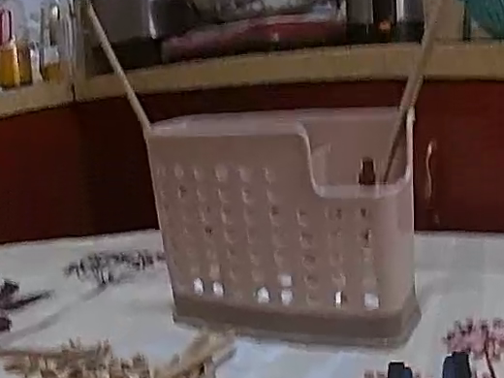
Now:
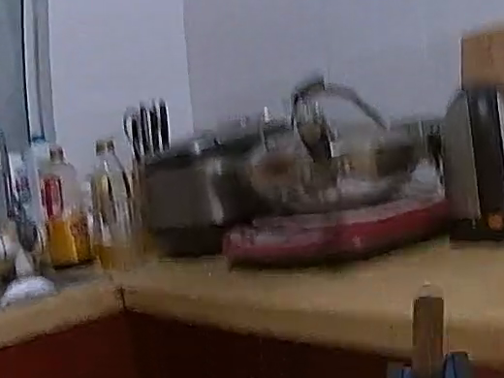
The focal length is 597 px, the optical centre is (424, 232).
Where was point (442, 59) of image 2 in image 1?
out of view
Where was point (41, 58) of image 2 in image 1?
out of view
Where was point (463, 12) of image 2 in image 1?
out of view
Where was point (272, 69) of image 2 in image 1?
out of view
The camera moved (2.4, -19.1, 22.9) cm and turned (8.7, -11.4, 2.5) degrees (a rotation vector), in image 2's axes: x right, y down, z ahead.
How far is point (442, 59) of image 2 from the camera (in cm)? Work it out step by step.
In image 1: out of view, so can't triangulate
Depth ≈ 112.6 cm
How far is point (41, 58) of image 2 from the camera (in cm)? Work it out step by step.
In image 1: out of view, so can't triangulate
Depth ≈ 129.1 cm
